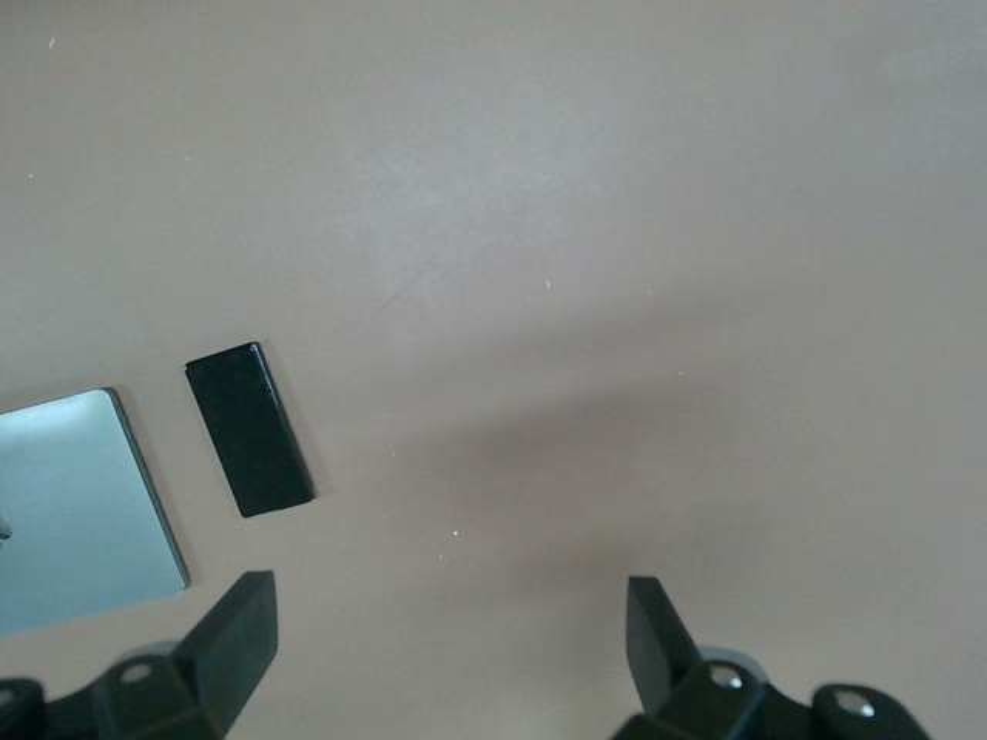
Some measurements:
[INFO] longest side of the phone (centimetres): 15.9
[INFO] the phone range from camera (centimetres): 55.4
